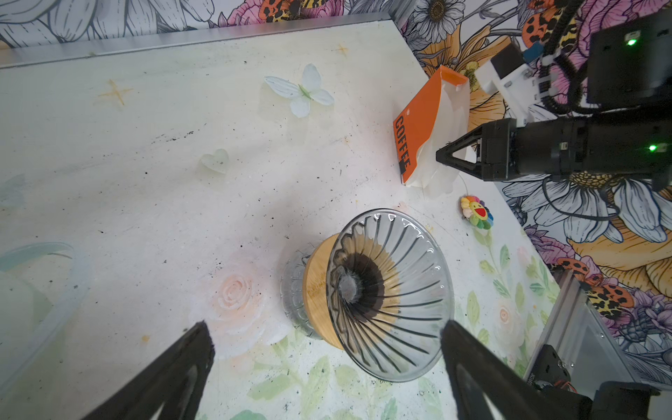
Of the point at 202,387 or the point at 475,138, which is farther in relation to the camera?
the point at 475,138

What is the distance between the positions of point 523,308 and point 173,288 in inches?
23.42

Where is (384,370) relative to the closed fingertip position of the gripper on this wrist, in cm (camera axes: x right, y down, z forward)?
(3.8, 5.2, 6.0)

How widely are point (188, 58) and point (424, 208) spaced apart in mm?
441

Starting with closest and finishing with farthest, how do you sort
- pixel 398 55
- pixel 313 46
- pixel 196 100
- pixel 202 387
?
pixel 202 387, pixel 196 100, pixel 313 46, pixel 398 55

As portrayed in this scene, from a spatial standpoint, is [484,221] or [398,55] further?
[398,55]

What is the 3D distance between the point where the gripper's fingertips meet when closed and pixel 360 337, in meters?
0.09

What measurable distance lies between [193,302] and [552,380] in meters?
0.59

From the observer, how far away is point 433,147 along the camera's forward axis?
378 mm

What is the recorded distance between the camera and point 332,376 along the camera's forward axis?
292 mm

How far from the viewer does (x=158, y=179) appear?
0.920ft

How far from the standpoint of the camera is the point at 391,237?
0.21m

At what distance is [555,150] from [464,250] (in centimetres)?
23.8

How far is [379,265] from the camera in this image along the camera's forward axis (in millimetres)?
230

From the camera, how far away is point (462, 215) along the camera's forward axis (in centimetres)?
47.0

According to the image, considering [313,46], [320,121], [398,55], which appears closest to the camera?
[320,121]

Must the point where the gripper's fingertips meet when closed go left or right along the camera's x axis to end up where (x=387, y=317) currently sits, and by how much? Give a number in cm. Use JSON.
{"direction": "right", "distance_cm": 5.4}

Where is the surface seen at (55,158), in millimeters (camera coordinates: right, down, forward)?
(-286, -42, 248)

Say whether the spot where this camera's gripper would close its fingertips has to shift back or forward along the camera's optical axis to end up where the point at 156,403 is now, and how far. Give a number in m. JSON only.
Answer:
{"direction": "back", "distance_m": 0.030}

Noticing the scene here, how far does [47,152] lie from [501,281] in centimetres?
69.3

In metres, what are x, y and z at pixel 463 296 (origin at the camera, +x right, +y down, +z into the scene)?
(0.236, 0.154, 0.410)

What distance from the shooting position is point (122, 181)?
0.27 metres

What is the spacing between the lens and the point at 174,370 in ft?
0.23

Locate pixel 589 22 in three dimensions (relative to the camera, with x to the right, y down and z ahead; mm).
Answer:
(441, -280, 397)

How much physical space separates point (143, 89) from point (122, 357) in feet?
0.94

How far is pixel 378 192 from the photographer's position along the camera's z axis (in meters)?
0.40

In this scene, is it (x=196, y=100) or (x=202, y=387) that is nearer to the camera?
(x=202, y=387)
